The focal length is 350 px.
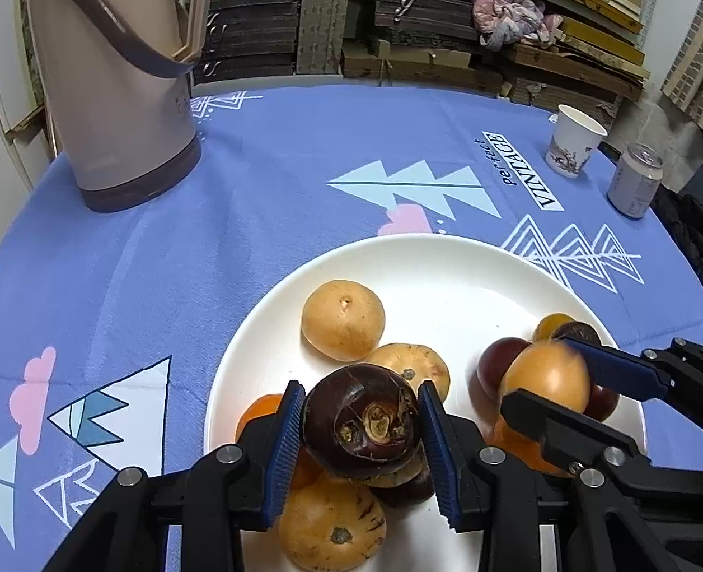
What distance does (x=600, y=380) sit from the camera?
11.9 cm

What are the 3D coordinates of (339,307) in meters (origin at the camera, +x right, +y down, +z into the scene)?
(-0.006, 0.011, 0.176)

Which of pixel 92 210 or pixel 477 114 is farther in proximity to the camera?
pixel 477 114

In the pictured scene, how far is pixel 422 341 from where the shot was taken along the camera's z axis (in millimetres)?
211

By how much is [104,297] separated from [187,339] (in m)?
0.10

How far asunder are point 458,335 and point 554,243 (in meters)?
0.17

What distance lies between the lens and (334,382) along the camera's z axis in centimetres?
10.5

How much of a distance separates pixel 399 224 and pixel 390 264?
0.244 feet

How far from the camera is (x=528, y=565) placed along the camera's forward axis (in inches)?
1.56

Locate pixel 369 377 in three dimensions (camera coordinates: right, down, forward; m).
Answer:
(0.006, 0.029, 0.106)

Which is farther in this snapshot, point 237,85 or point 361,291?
point 237,85

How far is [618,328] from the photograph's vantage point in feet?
0.76

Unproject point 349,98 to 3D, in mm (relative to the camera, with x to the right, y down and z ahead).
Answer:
(-5, -276, 453)

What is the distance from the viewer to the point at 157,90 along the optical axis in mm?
240

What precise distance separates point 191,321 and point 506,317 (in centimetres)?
21.9

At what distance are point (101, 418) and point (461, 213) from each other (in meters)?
0.34

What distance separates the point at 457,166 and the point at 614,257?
0.20 metres

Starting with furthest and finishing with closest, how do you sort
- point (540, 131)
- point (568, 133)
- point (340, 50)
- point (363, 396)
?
point (340, 50) > point (540, 131) > point (568, 133) > point (363, 396)

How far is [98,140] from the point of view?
235 mm

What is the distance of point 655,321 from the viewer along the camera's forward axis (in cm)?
23.9

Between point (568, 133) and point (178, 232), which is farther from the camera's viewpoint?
point (568, 133)

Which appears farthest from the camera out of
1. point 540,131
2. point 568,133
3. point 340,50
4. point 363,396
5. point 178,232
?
point 340,50

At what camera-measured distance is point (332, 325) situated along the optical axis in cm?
17.5
